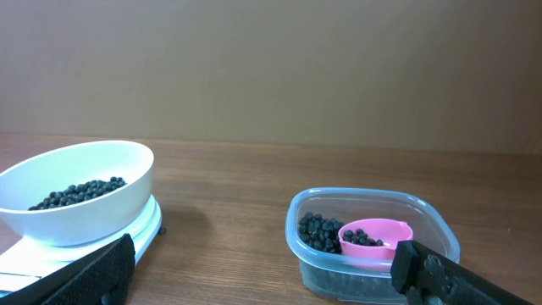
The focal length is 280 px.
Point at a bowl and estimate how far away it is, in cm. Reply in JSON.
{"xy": [72, 224], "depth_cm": 26.7}
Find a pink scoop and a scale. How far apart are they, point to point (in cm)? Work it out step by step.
Pink scoop: pixel (388, 230), depth: about 31.3 cm
Scale: pixel (30, 259), depth: about 29.9 cm
Offset across the image: about 39.9 cm
Depth offset = 31.3 - 29.9 = 1.4 cm
Distance = sqrt(offset across the image^2 + depth offset^2) = sqrt(39.9^2 + 1.4^2) = 39.9 cm
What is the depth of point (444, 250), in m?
0.263
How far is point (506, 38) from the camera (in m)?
0.497
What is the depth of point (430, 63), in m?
0.530
